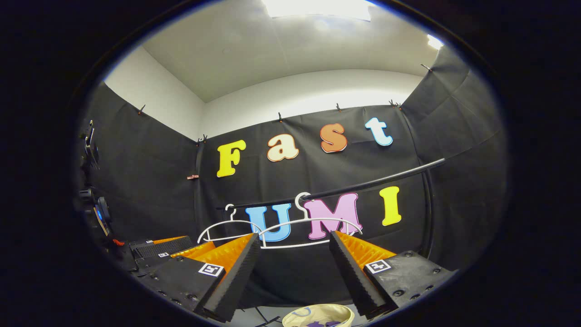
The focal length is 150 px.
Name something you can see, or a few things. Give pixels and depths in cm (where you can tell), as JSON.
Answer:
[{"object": "pale yellow hamper", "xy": [317, 313]}, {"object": "rail", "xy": [372, 182], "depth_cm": 31.1}]

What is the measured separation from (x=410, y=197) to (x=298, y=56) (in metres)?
2.490

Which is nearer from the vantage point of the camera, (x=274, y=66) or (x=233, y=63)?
(x=233, y=63)

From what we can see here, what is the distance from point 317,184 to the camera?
2.995 feet

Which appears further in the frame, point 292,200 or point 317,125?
point 317,125

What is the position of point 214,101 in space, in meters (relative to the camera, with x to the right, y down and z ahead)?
(-1.337, -1.298, 2.076)

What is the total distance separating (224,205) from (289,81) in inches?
86.25

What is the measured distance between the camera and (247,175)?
1000 millimetres

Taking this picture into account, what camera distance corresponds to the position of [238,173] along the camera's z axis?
101.5 cm

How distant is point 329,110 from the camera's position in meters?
1.126

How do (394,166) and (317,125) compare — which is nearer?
(394,166)

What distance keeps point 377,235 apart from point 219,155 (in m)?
1.342

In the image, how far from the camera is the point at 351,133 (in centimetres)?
101.2

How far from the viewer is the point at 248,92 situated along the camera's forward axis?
79.52 inches

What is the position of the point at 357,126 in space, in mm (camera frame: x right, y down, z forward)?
(527, -363, 1028)

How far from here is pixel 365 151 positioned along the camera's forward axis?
0.943 meters

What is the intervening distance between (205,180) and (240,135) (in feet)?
1.673

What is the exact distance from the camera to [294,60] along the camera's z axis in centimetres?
173.2
